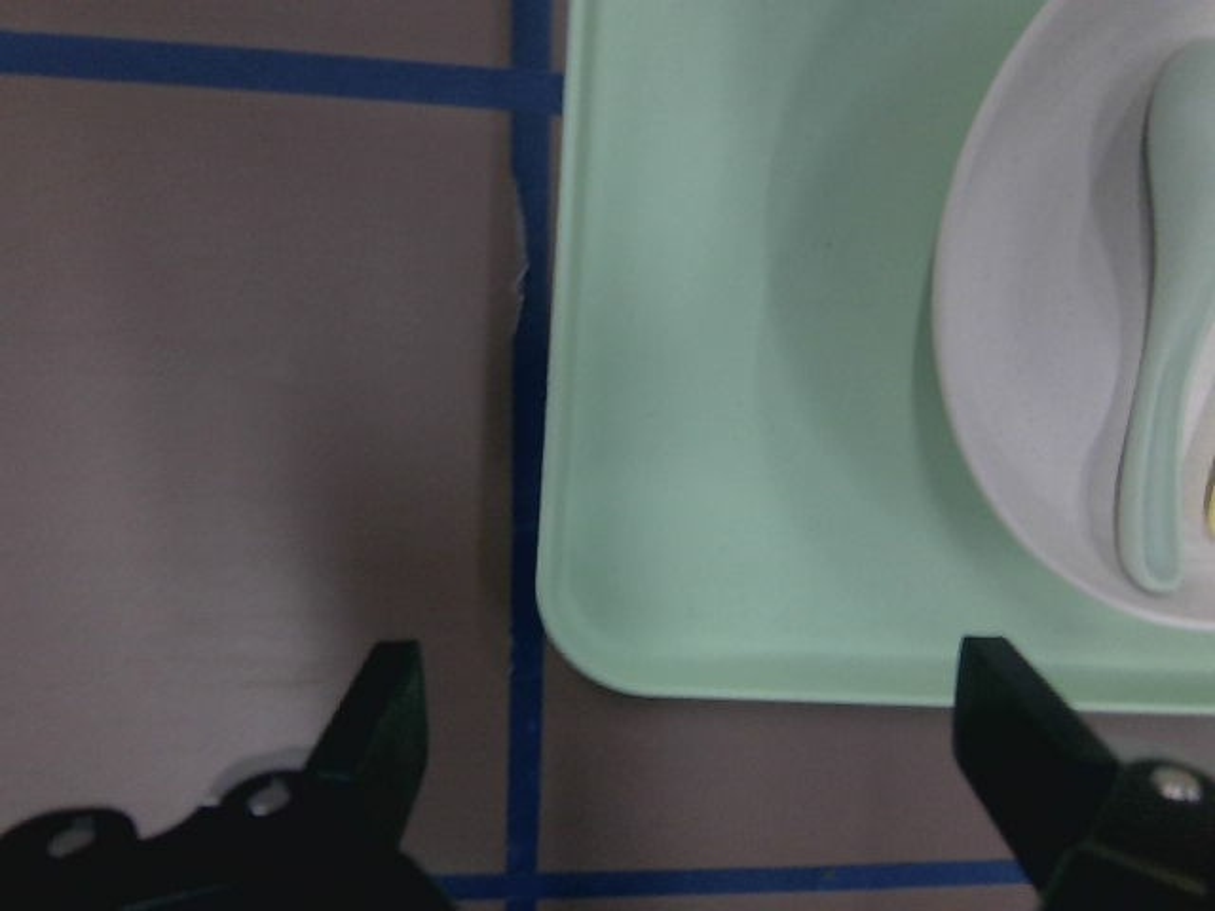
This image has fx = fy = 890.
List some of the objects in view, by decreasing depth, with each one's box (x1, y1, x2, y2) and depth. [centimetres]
- light green tray: [537, 0, 1215, 712], 24.8 cm
- white bowl: [934, 0, 1215, 628], 24.0 cm
- light green spoon: [1118, 42, 1215, 594], 22.1 cm

